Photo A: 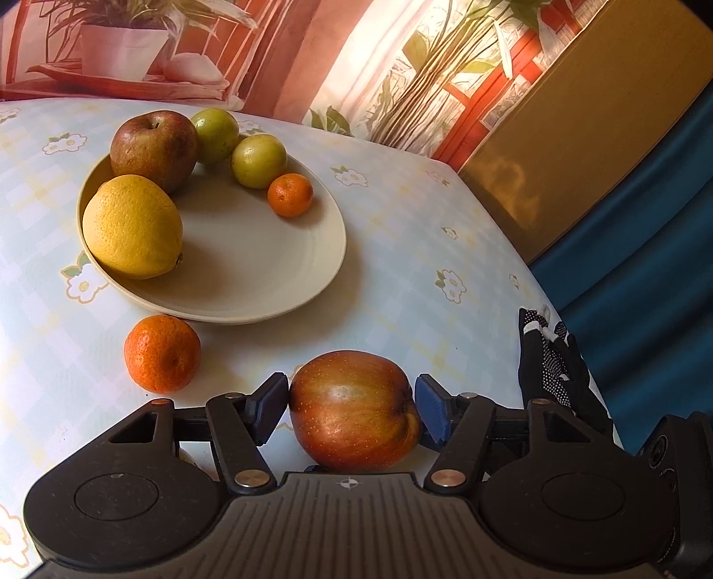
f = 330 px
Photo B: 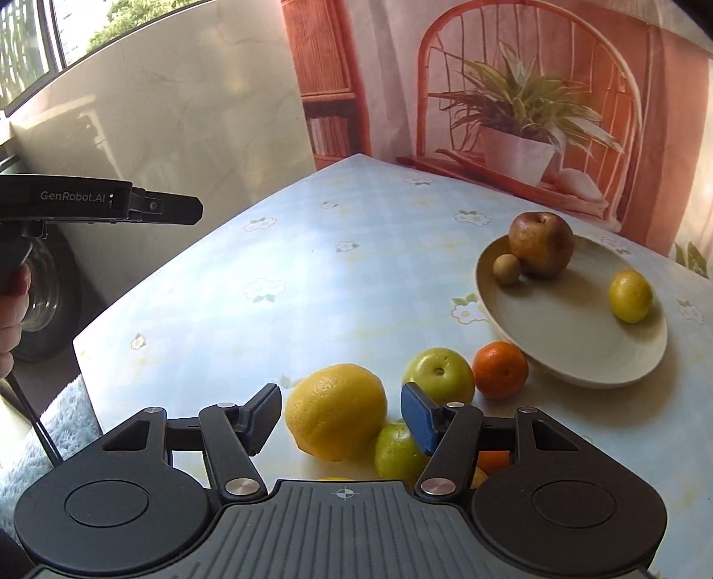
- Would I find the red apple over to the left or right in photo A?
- left
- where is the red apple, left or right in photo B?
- right
